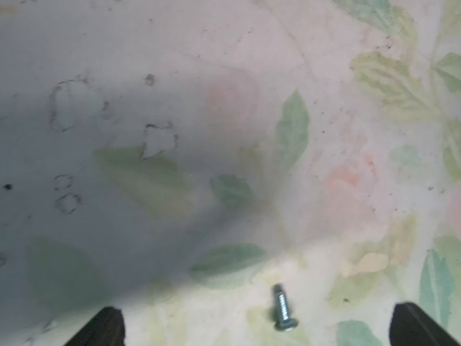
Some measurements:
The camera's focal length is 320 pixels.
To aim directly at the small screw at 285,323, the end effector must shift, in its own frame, down.
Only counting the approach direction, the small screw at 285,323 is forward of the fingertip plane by 0.033 m.
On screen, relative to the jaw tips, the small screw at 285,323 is lower.
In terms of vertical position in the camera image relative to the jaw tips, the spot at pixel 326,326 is further down.
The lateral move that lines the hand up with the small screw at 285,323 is 0.012 m to the right.
